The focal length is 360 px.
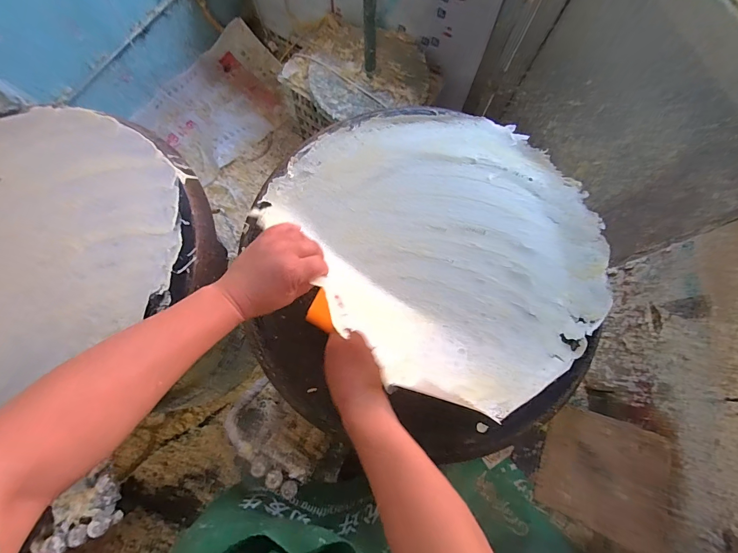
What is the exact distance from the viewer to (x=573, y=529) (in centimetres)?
72.4

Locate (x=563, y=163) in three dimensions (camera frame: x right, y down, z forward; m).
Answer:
(0.589, -0.342, 1.077)

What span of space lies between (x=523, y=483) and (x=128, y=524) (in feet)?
3.998

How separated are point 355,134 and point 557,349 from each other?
1.735 ft

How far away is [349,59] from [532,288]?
3.397 feet

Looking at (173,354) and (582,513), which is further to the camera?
(582,513)

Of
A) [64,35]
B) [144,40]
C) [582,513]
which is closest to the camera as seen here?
[582,513]

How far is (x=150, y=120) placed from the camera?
5.004 ft

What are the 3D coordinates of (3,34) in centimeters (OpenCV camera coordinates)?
(-103.4, -68.5, 101.0)

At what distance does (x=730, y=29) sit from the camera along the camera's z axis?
2.017ft

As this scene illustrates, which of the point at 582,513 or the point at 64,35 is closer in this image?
the point at 582,513

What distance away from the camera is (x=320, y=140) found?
68.3 cm

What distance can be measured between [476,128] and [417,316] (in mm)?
399

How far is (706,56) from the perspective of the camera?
26.04 inches

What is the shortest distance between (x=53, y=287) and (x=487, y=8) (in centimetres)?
127.8

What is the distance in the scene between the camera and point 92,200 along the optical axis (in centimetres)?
62.3

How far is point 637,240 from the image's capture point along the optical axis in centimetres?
95.3

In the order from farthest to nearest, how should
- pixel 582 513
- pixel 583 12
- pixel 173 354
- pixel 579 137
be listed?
pixel 579 137 → pixel 583 12 → pixel 582 513 → pixel 173 354

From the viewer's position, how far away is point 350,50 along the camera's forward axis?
1.232 metres

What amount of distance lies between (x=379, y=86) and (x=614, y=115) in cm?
69.2

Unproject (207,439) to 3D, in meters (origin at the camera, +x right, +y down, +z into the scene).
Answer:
(-0.554, 0.562, 1.225)

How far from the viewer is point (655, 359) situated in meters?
0.675

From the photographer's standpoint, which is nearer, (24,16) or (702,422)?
(702,422)
